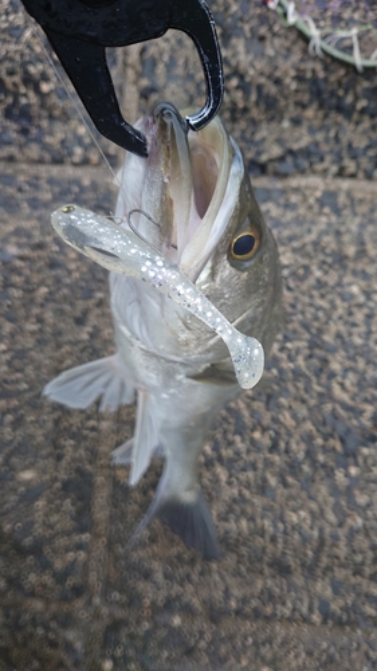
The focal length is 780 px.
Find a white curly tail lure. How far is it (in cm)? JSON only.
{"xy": [158, 275], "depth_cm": 24.7}
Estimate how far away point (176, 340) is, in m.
0.312
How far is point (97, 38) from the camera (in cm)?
22.0
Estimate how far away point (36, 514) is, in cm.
36.1
